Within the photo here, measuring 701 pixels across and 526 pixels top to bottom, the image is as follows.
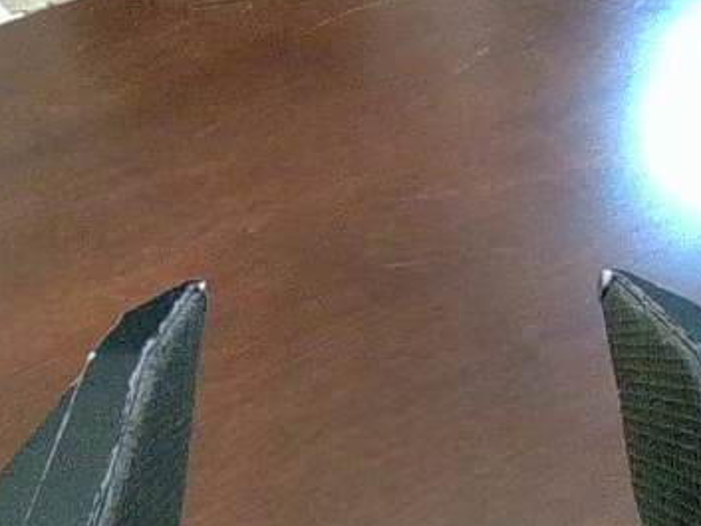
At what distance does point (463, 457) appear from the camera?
0.691 ft

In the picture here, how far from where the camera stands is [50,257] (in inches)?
12.00

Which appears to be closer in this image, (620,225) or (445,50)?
(620,225)

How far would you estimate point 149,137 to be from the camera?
35.9 cm

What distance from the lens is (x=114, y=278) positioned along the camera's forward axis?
28.8 centimetres

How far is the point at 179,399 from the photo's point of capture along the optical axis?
0.10 m

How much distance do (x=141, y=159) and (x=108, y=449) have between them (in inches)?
11.20

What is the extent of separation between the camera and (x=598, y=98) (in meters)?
0.33

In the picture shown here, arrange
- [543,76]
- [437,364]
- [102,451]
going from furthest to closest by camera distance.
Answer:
[543,76]
[437,364]
[102,451]

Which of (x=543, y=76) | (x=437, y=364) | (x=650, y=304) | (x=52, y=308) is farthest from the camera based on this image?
(x=543, y=76)

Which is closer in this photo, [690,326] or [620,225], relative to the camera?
[690,326]

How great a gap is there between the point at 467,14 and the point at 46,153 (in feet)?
0.71

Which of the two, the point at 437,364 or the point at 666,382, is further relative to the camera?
the point at 437,364

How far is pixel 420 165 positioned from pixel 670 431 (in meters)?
0.22

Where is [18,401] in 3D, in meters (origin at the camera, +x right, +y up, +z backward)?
(-0.102, -0.042, -0.251)

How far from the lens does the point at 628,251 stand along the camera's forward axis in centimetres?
25.6

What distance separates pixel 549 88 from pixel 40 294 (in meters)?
0.22

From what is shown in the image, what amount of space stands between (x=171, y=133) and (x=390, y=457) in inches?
7.99

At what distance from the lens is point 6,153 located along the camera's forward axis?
1.216 feet

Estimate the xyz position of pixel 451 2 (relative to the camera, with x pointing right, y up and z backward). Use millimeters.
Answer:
(53, 136, -414)

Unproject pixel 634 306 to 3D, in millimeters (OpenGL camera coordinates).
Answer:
(35, -5, -102)

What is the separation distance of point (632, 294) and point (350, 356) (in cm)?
14.5

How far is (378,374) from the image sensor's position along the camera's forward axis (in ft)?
0.77
